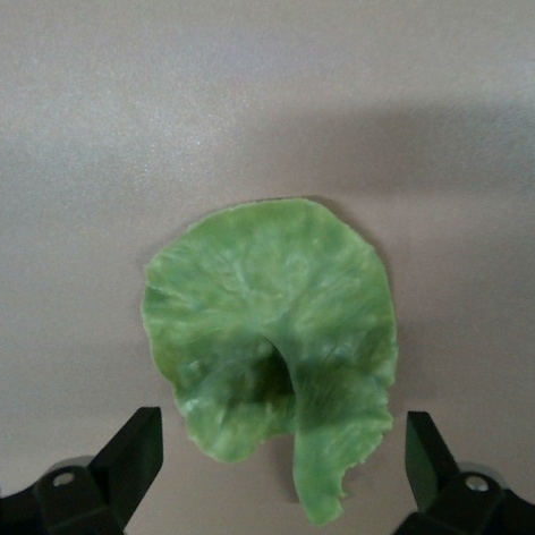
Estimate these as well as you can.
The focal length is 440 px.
Q: how much do i slide the jaws over and up or down so they're lined up on the lettuce located at 276,342
A: Needs 0.2 inches left and 1.1 inches up to point at the lettuce located at 276,342.
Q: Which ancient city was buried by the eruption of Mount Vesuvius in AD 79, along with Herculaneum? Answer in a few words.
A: Pompeii
Q: Need depth of the lettuce located at 276,342 from the camera.
A: About 7.3 inches from the camera.
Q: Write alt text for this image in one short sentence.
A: A curled green lettuce leaf lies on a plain greyish surface in front of two black gripper fingers.
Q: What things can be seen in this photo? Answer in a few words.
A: A green leaf, black gripper fingers, a plain greyish surface
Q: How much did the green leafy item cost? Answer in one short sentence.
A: I can't tell its price from the photo.
